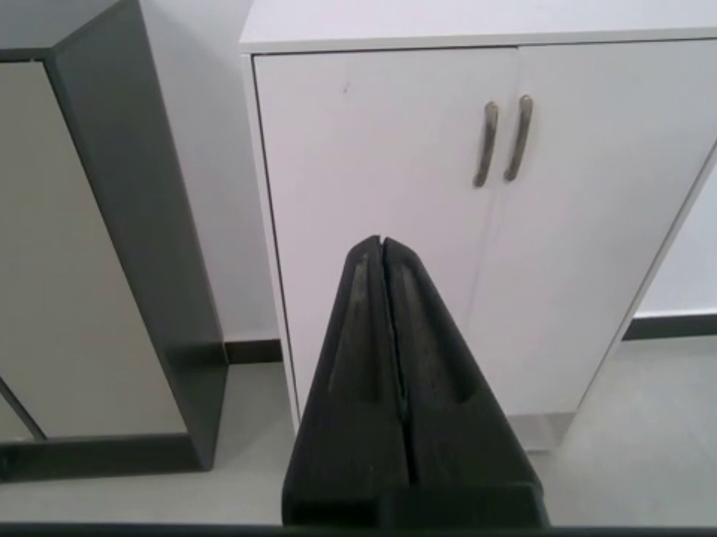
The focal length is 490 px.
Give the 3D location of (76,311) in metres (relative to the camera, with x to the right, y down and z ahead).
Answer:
(-0.346, 0.052, 0.585)

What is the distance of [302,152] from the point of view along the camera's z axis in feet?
1.583

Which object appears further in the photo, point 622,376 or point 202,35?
point 622,376

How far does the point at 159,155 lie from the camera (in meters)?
0.666

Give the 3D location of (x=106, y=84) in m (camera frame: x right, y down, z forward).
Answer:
(-0.270, -0.198, 0.514)

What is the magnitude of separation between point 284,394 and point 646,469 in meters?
0.671

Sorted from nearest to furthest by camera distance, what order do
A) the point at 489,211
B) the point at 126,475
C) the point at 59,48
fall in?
1. the point at 59,48
2. the point at 489,211
3. the point at 126,475

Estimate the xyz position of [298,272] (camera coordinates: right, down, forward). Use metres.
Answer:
(-0.073, 0.005, 0.579)

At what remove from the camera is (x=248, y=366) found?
1011mm

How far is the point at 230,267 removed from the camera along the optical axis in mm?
873

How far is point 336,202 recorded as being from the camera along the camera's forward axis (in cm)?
52.1

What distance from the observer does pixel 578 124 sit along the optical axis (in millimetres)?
486

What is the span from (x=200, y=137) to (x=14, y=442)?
56.1 centimetres

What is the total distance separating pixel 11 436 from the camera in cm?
73.3

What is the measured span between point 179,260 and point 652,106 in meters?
0.630

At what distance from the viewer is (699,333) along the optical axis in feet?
3.581

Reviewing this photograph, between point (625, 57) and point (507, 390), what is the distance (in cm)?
49.0

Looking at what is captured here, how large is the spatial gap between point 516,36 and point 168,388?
0.614 meters

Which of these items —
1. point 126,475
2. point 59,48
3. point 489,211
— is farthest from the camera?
point 126,475

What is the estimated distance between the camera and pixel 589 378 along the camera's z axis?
75.4 centimetres

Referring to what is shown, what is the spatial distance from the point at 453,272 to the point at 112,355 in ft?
1.506

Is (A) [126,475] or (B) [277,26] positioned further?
(A) [126,475]

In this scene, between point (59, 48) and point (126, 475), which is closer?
point (59, 48)
